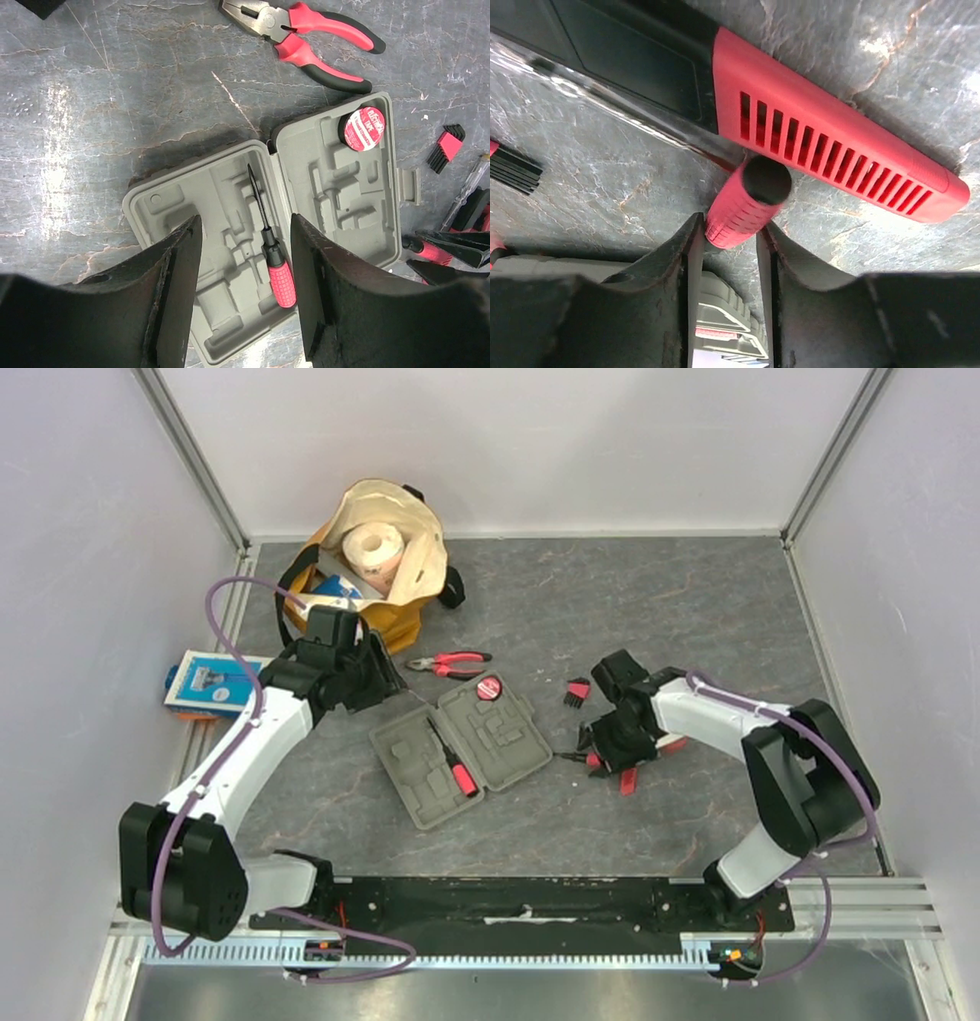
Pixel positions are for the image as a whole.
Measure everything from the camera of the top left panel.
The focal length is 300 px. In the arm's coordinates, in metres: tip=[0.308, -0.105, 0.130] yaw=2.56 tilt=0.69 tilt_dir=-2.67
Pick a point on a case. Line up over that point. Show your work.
Case: pixel (337, 184)
Spot straight below the gripper: (195, 175)
Offset right in the image: about 0.145 m
Offset up in the image: about -0.024 m
Image right, in the arm's axes = (cos(yaw), sin(yaw)) = (cos(2.56), sin(2.56)) = (-0.836, 0.549)
Image up, in the arm's axes = (-sin(yaw), cos(yaw)) = (-0.549, -0.836)
Move = offset right * image right + offset up * image up = 0.145 * (-0.836, 0.549) + (-0.024) * (-0.549, -0.836) = (-0.108, 0.100) m
New position = tip + move = (0.308, -0.105) + (-0.108, 0.100) = (0.200, -0.005) m
Distance to move = sqrt((-0.108)^2 + 0.100^2) = 0.147 m
Already lined up (within 0.02 m)? 0.147 >= 0.02, so no
